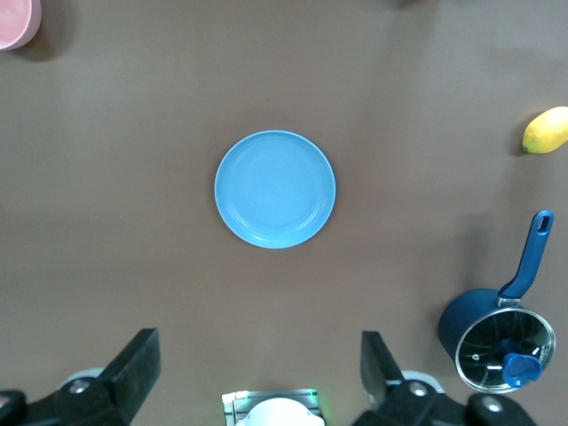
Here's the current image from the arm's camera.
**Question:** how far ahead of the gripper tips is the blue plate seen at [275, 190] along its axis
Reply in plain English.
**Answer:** For the fingertips to be even with the blue plate seen at [275, 190], the arm must advance 17.0 inches.

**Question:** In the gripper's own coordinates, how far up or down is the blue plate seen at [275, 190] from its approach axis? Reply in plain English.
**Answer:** The gripper's vertical error to the blue plate seen at [275, 190], expressed in its own frame, is 2.0 inches up.

